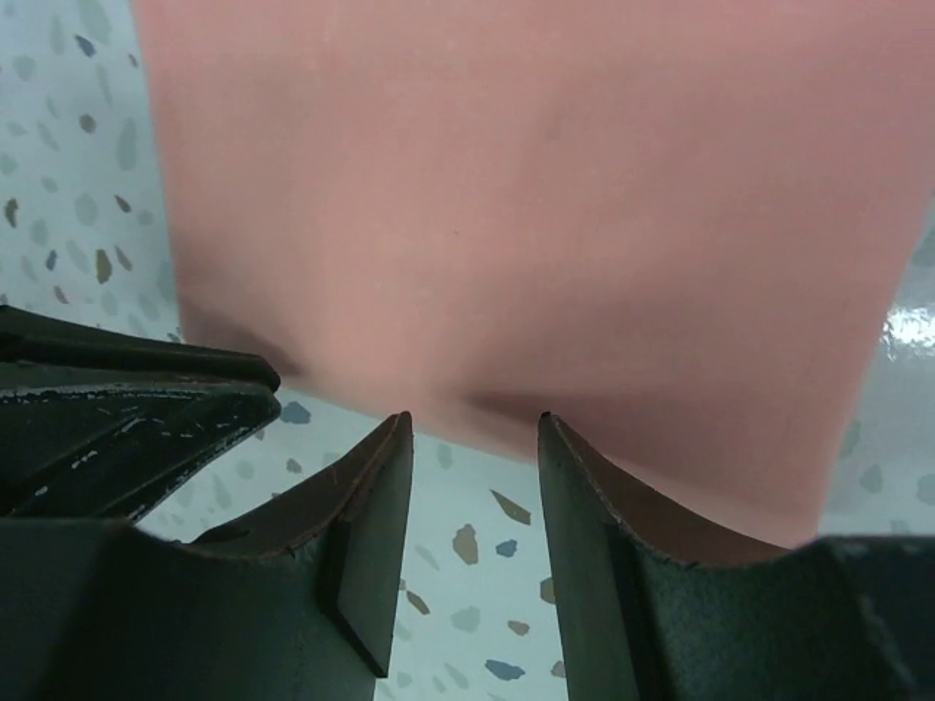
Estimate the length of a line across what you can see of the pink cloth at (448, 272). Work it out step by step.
Physical size ≈ 23.6 cm
Edges: (177, 272), (900, 272)
Size in pixels = 900 - 177 = 723 px
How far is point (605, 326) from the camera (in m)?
0.159
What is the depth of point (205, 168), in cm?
20.0
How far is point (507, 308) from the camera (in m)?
0.171
